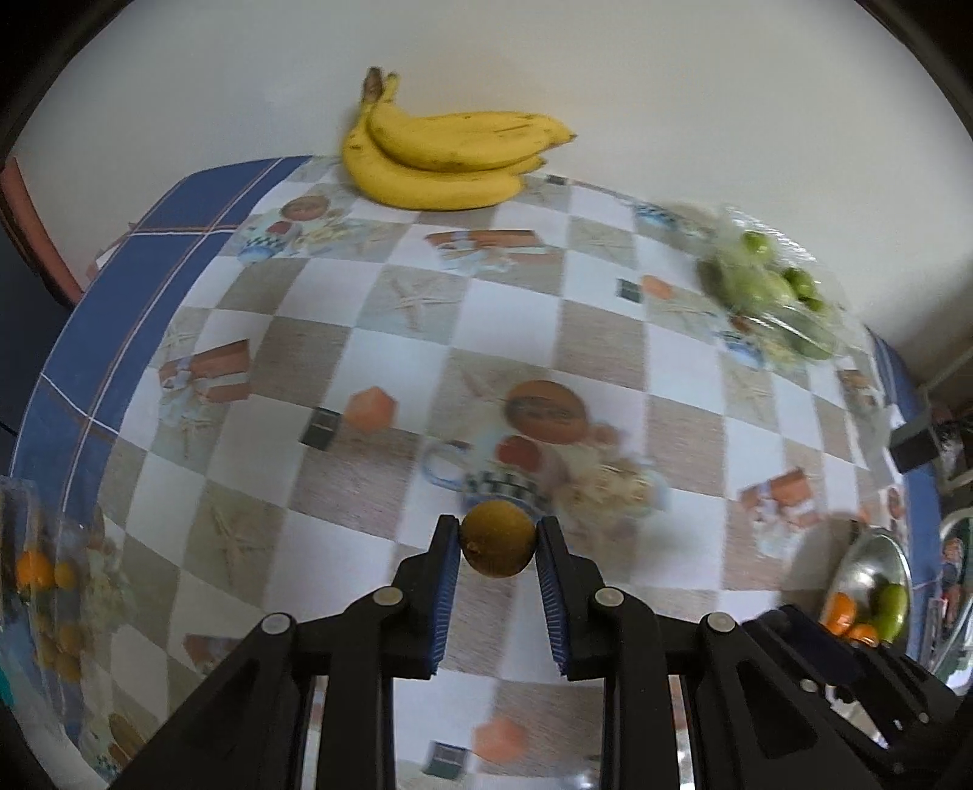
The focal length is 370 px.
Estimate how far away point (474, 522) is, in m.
0.11
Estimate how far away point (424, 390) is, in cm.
22.1
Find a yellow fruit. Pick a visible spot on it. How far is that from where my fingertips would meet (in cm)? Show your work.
Where the fingertips would meet: at (492, 525), depth ≈ 13.1 cm
Yellow fruit: at (498, 536), depth ≈ 10.7 cm
Ahead = object depth - fingertip depth = 10.7 - 13.1 = -2.4 cm
Right of the fingertips ≈ 0.2 cm
Down from the fingertips ≈ -0.3 cm
Straight-line distance = √(ahead² + right² + down²) = √((-2.4)² + 0.2² + (-0.3)²) = 2.4 cm
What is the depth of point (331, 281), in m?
0.25
